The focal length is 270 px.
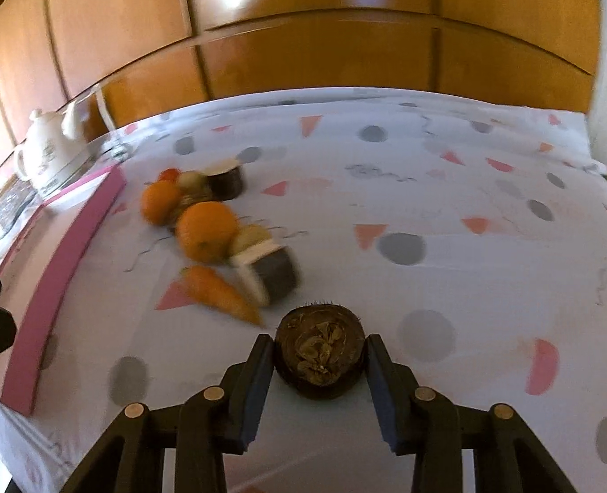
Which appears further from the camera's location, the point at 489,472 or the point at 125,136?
the point at 125,136

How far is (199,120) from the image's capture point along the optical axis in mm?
405

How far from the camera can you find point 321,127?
0.944 feet

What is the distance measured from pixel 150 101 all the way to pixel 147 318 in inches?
18.71

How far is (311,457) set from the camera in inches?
3.48

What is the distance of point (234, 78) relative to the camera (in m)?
0.398

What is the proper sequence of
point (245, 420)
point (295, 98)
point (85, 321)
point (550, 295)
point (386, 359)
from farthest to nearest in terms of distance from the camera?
point (295, 98)
point (85, 321)
point (550, 295)
point (386, 359)
point (245, 420)

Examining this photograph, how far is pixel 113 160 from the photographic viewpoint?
383 mm

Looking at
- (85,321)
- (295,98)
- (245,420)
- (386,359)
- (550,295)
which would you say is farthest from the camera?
(295,98)

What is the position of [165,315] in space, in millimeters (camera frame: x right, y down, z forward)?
(-86, 41, 150)

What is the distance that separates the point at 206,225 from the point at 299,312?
0.281 feet

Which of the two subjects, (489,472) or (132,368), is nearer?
(489,472)

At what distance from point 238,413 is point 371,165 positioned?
0.767ft

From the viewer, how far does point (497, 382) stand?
0.097m

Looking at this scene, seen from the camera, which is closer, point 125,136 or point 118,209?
point 118,209

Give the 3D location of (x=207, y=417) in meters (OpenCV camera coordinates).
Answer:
(-0.028, 0.047, 0.062)

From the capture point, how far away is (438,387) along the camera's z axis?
103mm

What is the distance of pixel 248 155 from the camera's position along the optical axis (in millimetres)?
288

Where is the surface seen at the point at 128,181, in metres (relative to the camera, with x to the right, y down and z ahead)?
(-0.227, -0.088, 0.296)

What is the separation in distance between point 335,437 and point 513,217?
212 mm

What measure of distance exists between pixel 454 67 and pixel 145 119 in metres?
0.550

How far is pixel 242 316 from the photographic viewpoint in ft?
0.461

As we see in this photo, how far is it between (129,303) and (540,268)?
289 mm
